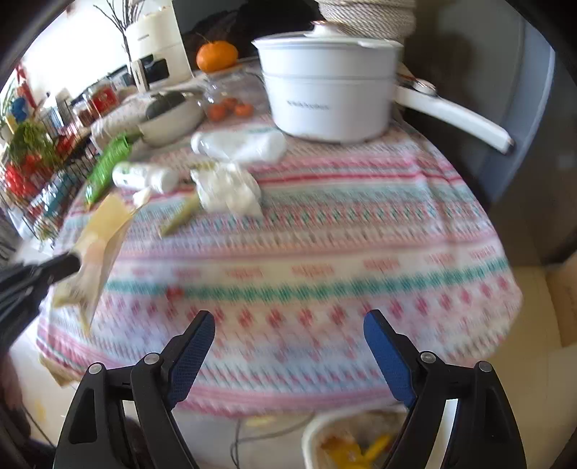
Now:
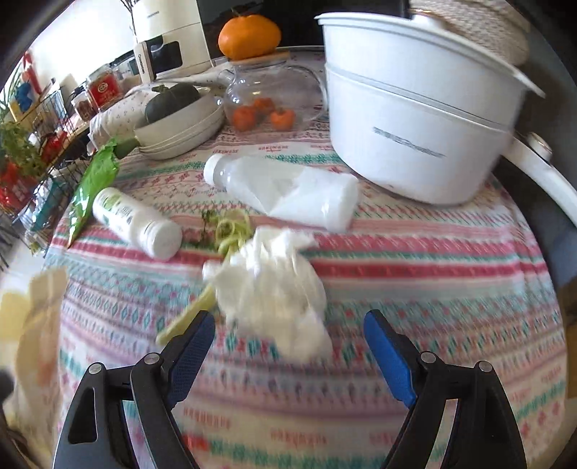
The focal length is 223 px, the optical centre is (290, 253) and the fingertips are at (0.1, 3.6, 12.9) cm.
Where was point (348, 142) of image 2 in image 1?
[278, 115]
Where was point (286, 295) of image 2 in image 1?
[233, 182]
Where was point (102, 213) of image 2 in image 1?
[121, 177]
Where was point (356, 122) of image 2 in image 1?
[282, 101]
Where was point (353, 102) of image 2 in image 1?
[279, 90]
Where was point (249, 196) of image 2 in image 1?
[220, 153]
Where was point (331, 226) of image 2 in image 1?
[266, 159]
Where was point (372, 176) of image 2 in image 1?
[294, 132]
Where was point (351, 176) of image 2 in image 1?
[278, 132]
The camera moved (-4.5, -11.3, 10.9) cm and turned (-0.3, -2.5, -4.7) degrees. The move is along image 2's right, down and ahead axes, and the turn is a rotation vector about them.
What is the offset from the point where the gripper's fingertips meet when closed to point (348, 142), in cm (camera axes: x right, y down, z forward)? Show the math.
Match in image 1: (278, 115)
Lens distortion: too large to triangulate
Depth by eye ≈ 20.1 cm
Right of the camera ≈ 5.9 cm
Down from the camera ≈ -11.3 cm
Offset = (right, down, depth) - fingertips = (5.9, -11.3, 20.1) - (0.1, 3.6, 12.9) = (5.8, -14.9, 7.2) cm
Would closing now pinch that exact spot? no
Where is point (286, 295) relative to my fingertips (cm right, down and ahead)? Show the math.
Match in image 1: (233, 182)
Lens distortion: too large to triangulate
Depth by eye ≈ 12.6 cm
Right of the camera = (x - centre x) * depth / focal length = (286 - 290) * 12.6 / 223 = -0.2 cm
Down from the camera = (y - centre y) * depth / focal length = (295 - 253) * 12.6 / 223 = 2.4 cm
Offset = (right, down, depth) - fingertips = (-0.2, 2.4, 12.6) - (0.1, 3.6, 12.9) = (-0.3, -1.2, -0.3) cm
Would closing now pinch that exact spot? maybe
